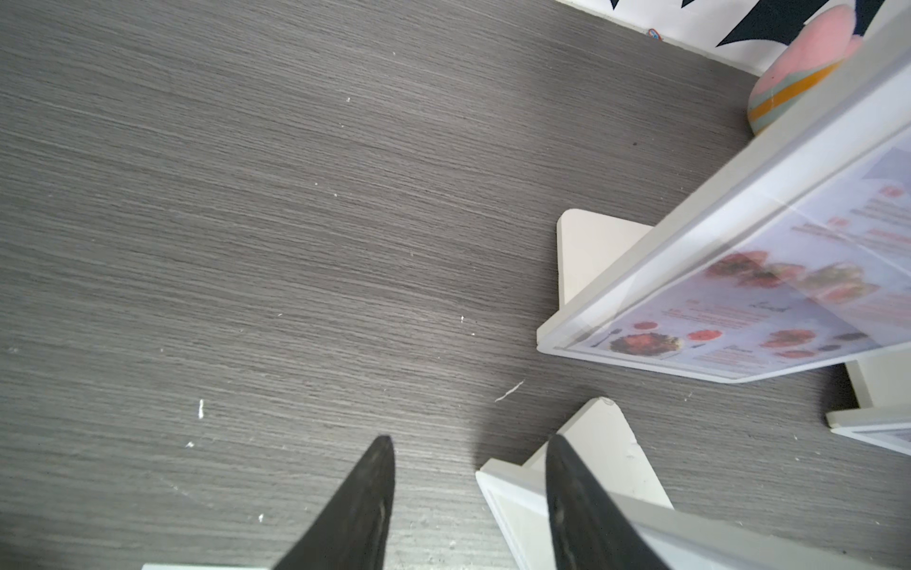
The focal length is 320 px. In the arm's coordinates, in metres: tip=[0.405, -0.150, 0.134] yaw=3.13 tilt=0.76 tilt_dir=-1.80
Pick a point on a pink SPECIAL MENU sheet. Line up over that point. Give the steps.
Pink SPECIAL MENU sheet: pixel (804, 295)
Going straight down, the gripper lands at: (429, 408)
Error right in the image ≈ 0.142 m
Error up in the image ≈ 0.049 m
Image right, in the arm's axes = (cos(yaw), sin(yaw)) = (cos(3.13), sin(3.13)) = (-1.000, 0.012)
Image up, in the arm's axes = (-sin(yaw), cos(yaw)) = (-0.012, -1.000)
Move = error right · image right + error up · image up = 0.142 · (-1.000, 0.012) + 0.049 · (-0.012, -1.000) = (-0.143, -0.047) m
New position = tip + move = (0.405, -0.150) + (-0.143, -0.047) = (0.262, -0.197) m
Length of the move = √((-0.143)² + (-0.047)²) = 0.151 m
Lined up already (within 0.02 m)? 0.151 ≥ 0.02, so no
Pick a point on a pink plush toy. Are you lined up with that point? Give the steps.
Pink plush toy: pixel (827, 42)
Going straight down, the gripper lands at: (429, 408)
Error right in the image ≈ 0.292 m
Error up in the image ≈ 0.246 m
Image right, in the arm's axes = (cos(yaw), sin(yaw)) = (cos(3.13), sin(3.13)) = (-1.000, 0.012)
Image up, in the arm's axes = (-sin(yaw), cos(yaw)) = (-0.012, -1.000)
Move = error right · image right + error up · image up = 0.292 · (-1.000, 0.012) + 0.246 · (-0.012, -1.000) = (-0.295, -0.242) m
New position = tip + move = (0.405, -0.150) + (-0.295, -0.242) = (0.110, -0.392) m
Length of the move = √((-0.295)² + (-0.242)²) = 0.382 m
Lined up (within 0.02 m)? 0.382 ≥ 0.02, so no
